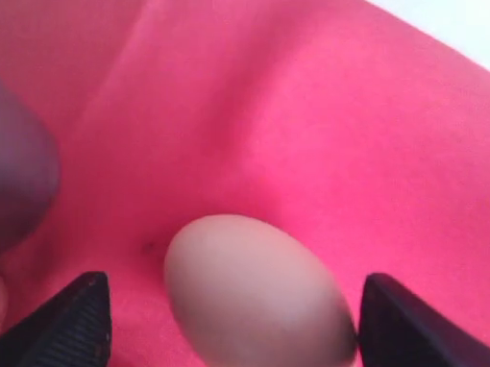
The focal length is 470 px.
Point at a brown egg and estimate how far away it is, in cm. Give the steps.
Location: (259, 308)
Opposite edges: (202, 360), (318, 260)
Size in the image = sqrt((318 - 202)^2 + (360 - 260)^2) = 153 px
True size: about 4.0 cm
Depth = focal length * true size / size in the image = 470 * 4.0 / 153 = 12.3 cm
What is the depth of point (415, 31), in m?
0.154
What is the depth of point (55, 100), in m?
0.164
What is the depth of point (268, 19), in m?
0.157
